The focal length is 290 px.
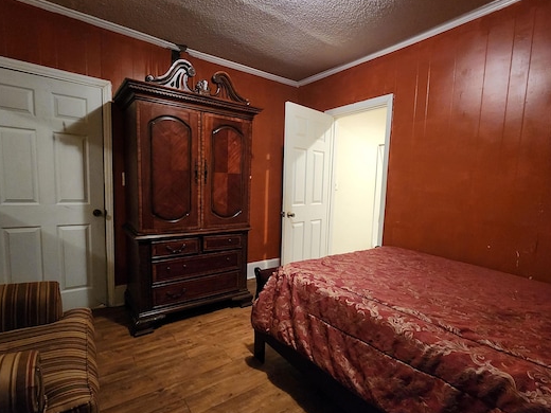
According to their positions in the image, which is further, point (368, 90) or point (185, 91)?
point (368, 90)

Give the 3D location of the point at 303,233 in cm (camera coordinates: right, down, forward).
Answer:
(32, 32, 331)

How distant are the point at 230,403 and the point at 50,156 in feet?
7.83

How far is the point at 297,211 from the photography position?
319 cm

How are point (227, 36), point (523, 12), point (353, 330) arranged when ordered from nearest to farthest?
point (353, 330) < point (523, 12) < point (227, 36)

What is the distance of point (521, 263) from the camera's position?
203 centimetres

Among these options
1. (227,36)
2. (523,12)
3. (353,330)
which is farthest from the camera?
(227,36)

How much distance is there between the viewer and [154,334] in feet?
7.43

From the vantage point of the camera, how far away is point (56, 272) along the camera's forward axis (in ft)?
8.10

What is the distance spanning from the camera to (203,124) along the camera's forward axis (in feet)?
8.19

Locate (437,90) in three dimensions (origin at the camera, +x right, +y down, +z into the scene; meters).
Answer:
(1.38, -0.99, 2.52)

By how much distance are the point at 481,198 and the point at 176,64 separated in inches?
104

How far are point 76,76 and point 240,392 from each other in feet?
9.01

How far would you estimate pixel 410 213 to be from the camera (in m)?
2.72

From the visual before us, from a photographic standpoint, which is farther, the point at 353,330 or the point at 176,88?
the point at 176,88

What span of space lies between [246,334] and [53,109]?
2434 millimetres

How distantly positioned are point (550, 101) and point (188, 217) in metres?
2.73

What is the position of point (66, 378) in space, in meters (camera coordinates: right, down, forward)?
(-0.79, 0.65, 1.05)

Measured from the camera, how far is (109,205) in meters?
2.65

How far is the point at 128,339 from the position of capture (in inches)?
85.7

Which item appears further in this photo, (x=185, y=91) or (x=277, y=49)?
(x=277, y=49)

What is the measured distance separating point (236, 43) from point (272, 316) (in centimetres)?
253

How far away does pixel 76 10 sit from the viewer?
2.38 m
